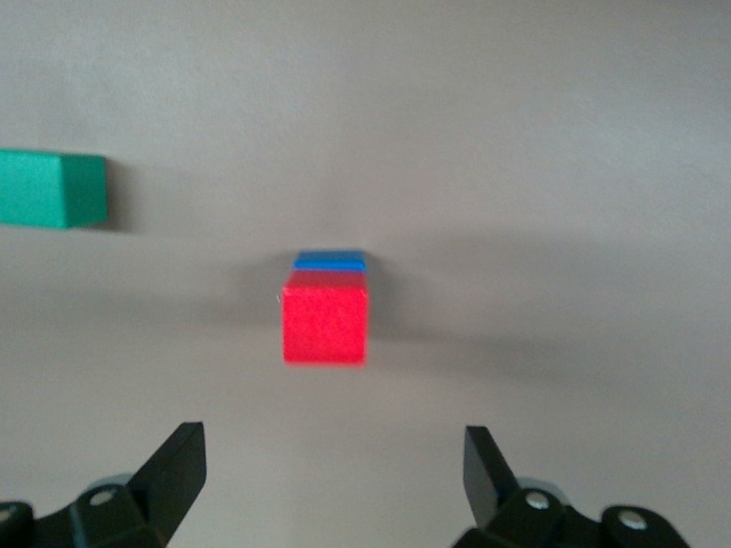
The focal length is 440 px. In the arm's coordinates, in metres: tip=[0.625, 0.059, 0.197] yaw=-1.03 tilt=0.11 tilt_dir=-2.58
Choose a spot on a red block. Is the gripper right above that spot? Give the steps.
Red block: pixel (323, 301)
Where the gripper would land: (348, 338)
Error right in the picture ≈ -0.014 m
Error up in the picture ≈ 0.024 m
Picture right, in the arm's axes = (cos(yaw), sin(yaw)) = (cos(-1.03), sin(-1.03)) = (0.515, -0.857)
Picture up, in the arm's axes = (-sin(yaw), cos(yaw)) = (0.857, 0.515)
Move = error right × picture right + error up × picture up = -0.014 × (0.515, -0.857) + 0.024 × (0.857, 0.515) = (0.013, 0.024) m
Goal = tip + move = (0.625, 0.059) + (0.013, 0.024) = (0.638, 0.083) m
Length of the move = √(0.013² + 0.024²) = 0.027 m
Lined up (within 0.02 m)? 0.027 ≥ 0.02, so no
